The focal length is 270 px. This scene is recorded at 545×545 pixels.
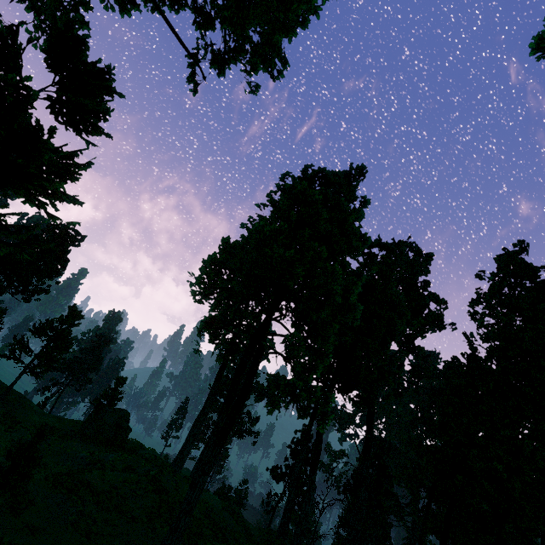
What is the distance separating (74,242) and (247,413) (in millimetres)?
49987

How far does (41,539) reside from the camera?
12109 millimetres

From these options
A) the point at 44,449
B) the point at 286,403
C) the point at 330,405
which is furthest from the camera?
the point at 44,449

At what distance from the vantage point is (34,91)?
7.39 metres

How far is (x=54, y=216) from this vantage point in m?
10.0

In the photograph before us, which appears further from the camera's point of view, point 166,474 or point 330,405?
point 166,474

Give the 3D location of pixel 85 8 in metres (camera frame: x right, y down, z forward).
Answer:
(-12.07, -17.07, 17.59)

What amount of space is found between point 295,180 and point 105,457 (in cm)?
2796

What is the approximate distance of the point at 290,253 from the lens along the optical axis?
1186 centimetres

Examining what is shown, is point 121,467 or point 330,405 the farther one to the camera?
point 121,467

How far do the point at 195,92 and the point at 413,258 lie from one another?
122ft

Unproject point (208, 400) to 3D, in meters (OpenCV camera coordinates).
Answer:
(-6.01, 11.98, 25.47)

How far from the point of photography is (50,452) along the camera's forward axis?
23.8 meters

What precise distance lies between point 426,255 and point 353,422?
50.4 metres

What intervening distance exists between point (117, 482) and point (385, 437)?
255 ft

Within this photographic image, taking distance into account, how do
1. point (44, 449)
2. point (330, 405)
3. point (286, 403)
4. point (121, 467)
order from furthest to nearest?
point (44, 449)
point (121, 467)
point (330, 405)
point (286, 403)

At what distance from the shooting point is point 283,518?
85.2ft

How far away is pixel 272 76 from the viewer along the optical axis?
23.4 metres

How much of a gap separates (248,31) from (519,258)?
138 ft

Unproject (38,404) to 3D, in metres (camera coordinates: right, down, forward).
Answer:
(-35.81, 20.29, 41.75)

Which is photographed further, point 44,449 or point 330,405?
point 44,449

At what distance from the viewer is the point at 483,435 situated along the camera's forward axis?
2436cm

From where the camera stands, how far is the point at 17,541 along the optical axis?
11375 mm
